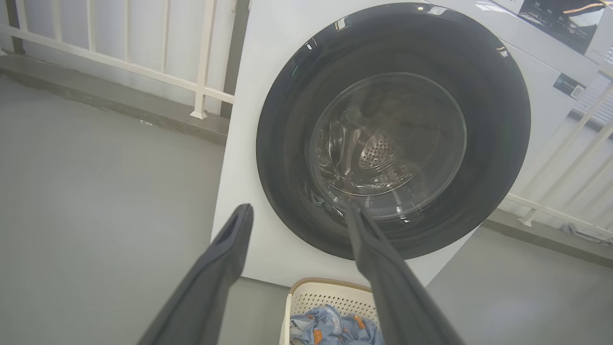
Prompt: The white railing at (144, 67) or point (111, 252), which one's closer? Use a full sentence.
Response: Comparing point (111, 252) and the white railing at (144, 67), the smaller distance from the camera belongs to point (111, 252).

